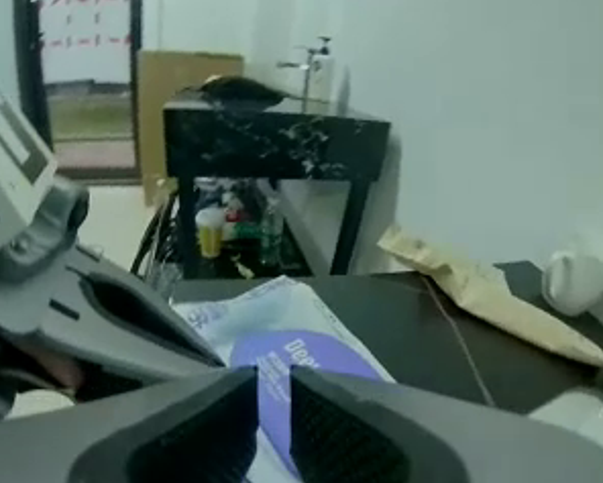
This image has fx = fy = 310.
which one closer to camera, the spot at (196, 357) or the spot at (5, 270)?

I'd say the spot at (5, 270).

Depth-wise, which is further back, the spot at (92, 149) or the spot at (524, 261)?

It's the spot at (92, 149).

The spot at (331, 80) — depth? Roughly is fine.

Estimated at 0.87 meters.

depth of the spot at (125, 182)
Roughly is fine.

It's roughly 2.06 meters from the lens.

